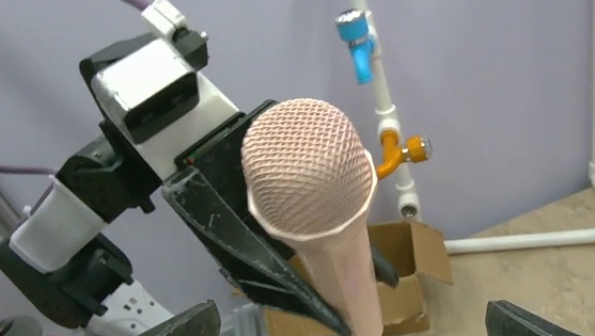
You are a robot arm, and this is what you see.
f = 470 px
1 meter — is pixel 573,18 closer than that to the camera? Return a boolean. true
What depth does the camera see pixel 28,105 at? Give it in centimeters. 71.2 centimeters
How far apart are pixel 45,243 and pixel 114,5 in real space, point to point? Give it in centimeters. 36.5 centimeters
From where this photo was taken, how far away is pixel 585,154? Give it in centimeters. 88.4 centimeters
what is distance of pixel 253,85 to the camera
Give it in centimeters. 74.1 centimeters
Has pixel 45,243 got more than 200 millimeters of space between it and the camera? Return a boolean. true
